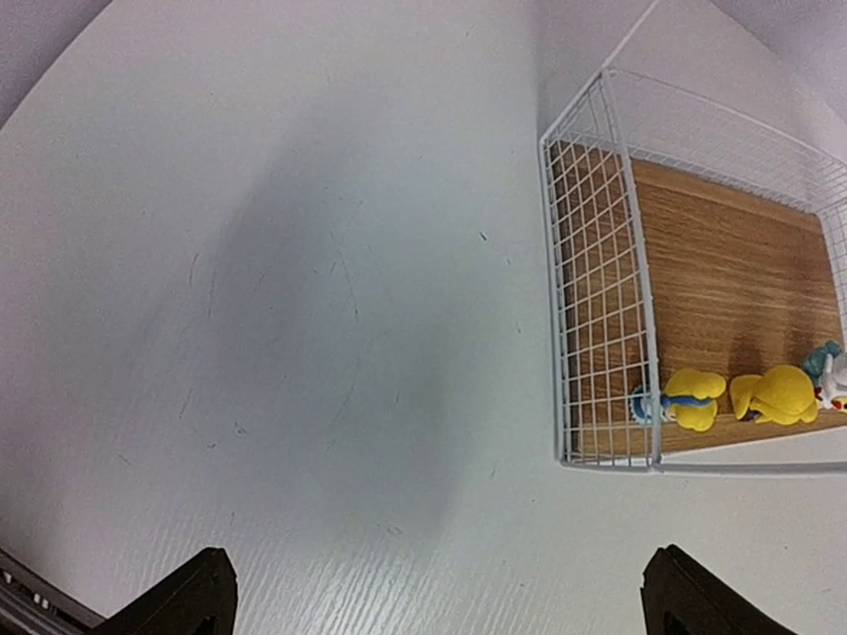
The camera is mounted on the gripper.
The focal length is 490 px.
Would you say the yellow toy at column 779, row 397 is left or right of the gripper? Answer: right
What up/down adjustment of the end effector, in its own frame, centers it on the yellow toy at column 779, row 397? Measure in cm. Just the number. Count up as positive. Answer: -4.6
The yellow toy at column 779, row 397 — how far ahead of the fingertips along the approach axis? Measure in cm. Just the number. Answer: 13.4
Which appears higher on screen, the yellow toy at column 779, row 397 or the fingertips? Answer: the yellow toy at column 779, row 397
